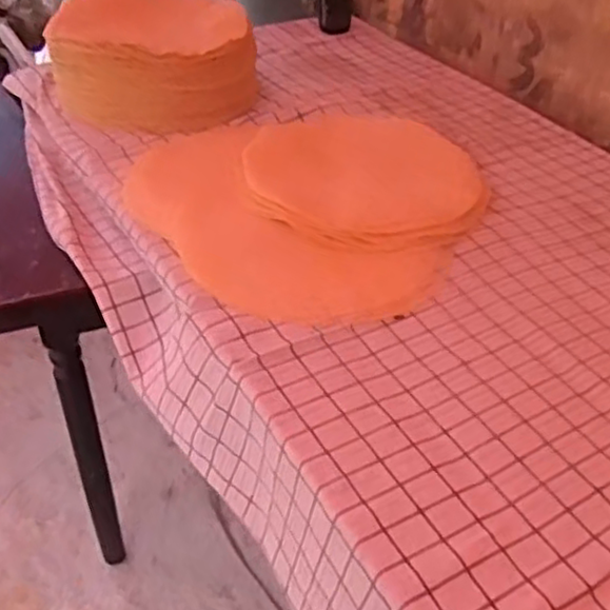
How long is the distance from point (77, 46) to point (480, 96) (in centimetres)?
75.7

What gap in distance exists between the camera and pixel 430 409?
2.529 ft

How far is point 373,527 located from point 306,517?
92 mm

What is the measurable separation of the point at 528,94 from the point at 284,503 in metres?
1.090

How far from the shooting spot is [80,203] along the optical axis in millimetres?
1123

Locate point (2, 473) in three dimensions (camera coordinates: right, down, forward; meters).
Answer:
(-0.674, 0.376, 1.625)

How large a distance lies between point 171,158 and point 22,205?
243 mm

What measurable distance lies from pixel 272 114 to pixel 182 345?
57.8 cm

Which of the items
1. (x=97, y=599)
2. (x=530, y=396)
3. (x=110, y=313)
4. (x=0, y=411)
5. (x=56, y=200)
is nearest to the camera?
(x=530, y=396)

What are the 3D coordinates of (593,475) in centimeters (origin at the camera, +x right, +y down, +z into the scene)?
(28.5, 16.8, 70.5)

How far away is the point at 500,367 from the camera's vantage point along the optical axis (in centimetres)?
82.3

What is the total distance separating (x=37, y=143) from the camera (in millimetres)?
1260

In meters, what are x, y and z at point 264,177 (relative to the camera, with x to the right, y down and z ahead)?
(-0.058, -0.186, 1.053)

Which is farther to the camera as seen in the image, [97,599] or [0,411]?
[0,411]

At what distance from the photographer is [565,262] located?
0.986m

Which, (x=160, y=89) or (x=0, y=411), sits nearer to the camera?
(x=160, y=89)

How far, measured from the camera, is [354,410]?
30.21 inches

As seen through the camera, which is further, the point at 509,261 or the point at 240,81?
the point at 240,81

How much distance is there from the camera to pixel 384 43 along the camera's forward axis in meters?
1.605

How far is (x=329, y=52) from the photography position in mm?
1563

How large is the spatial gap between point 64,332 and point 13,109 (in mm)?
549

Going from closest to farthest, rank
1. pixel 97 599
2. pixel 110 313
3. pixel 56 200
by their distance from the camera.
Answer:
pixel 110 313, pixel 56 200, pixel 97 599

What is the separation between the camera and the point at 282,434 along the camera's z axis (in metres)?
0.741
